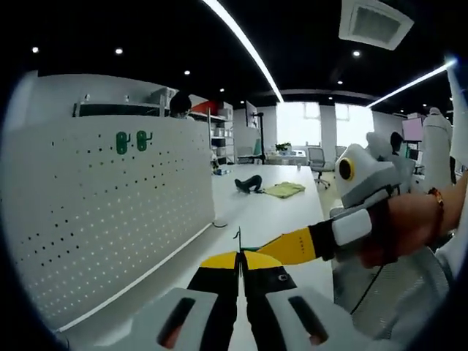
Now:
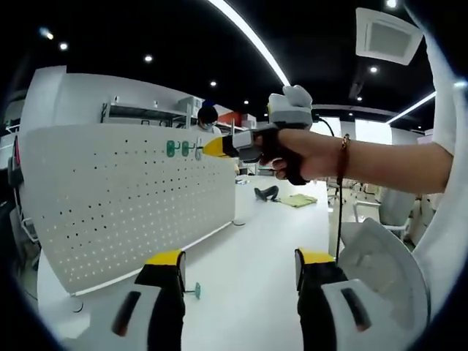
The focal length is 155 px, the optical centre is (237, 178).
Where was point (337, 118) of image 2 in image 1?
[316, 103]
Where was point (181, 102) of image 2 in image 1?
[154, 94]
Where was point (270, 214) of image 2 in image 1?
[255, 209]
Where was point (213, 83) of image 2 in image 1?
[187, 72]
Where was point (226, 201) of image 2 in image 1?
[203, 200]
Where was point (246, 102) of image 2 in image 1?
[221, 89]
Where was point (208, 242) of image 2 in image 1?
[186, 252]
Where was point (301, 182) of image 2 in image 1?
moved
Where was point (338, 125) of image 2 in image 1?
[317, 109]
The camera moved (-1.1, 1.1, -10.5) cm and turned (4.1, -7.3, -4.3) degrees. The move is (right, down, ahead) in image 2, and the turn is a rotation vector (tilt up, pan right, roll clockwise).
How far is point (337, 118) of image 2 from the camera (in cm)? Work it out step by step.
Match in image 1: (316, 103)
Lens distortion: too large to triangulate
Depth by eye ≈ 474.5 cm
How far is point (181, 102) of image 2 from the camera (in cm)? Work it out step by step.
Match in image 1: (154, 94)
Lens distortion: too large to triangulate
Depth by eye ≈ 279.8 cm
